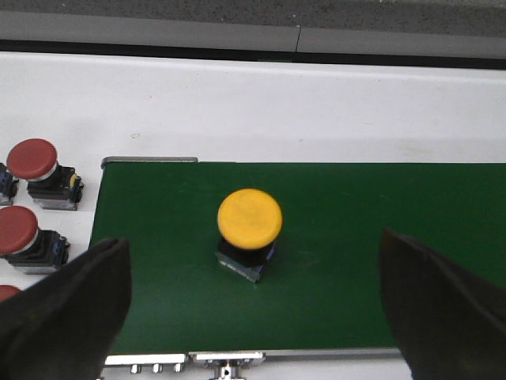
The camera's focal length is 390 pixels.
ok so the green conveyor belt near [315, 300] and the yellow button near [250, 217], which one is further away from the camera in this shot -> the green conveyor belt
How far away does the red button near [32, 158] sit from the point where this was shot? -> roughly 0.309 m
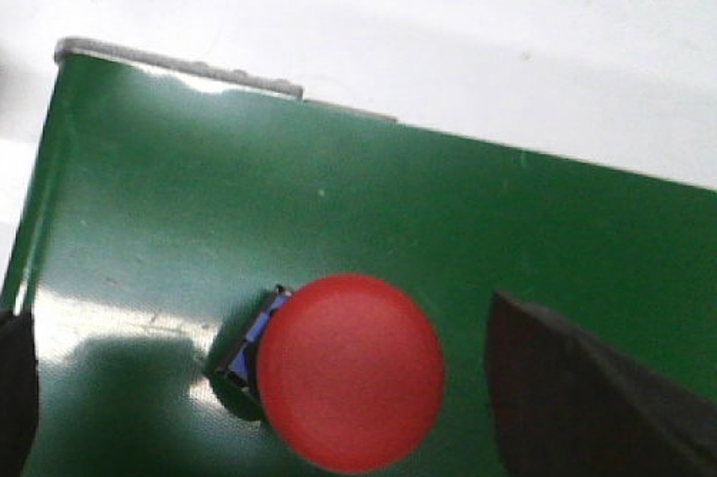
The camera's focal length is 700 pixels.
How far away does the red button near [350, 364] sit from the point where this was shot? -> roughly 0.145 m
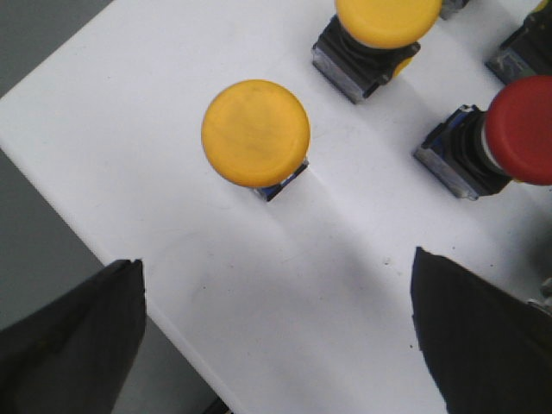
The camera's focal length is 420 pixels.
How far away does the yellow button near [255, 129] sit from the point where this was shot? -> roughly 0.144 m
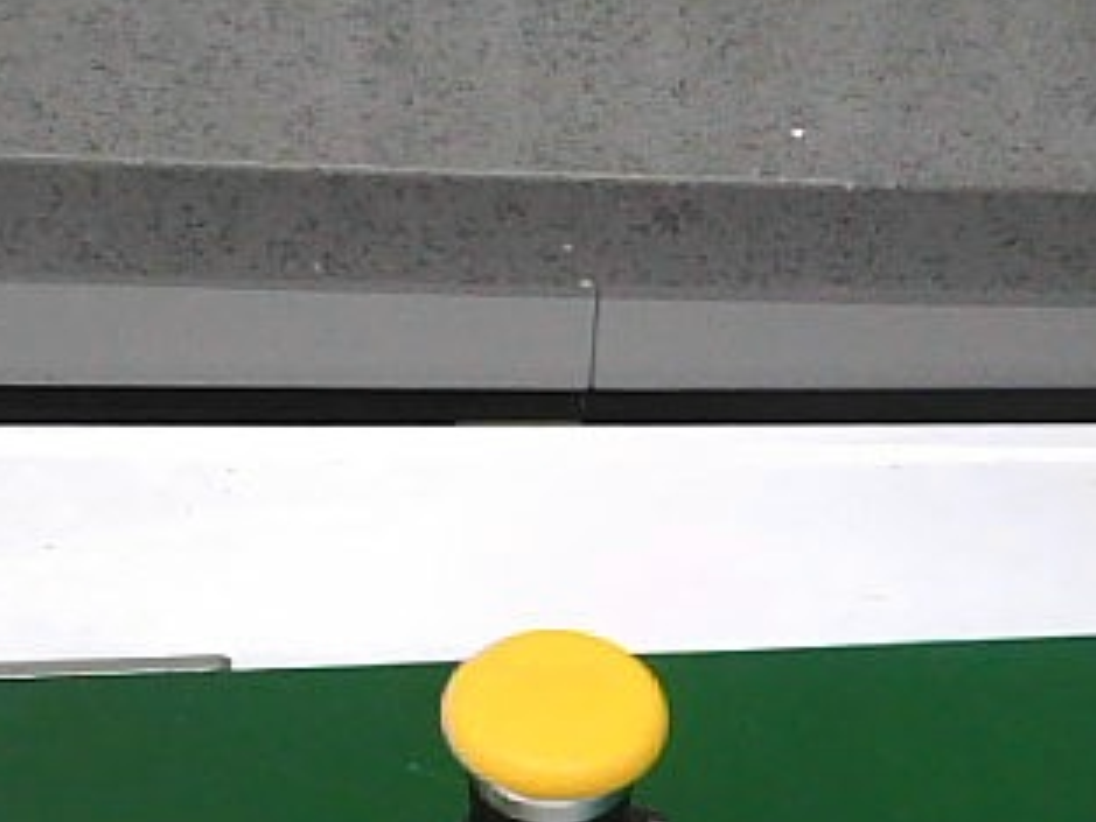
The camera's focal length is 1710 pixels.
How far away does the yellow button near [555, 711] sit from the point where this was shot? -> roughly 0.291 m
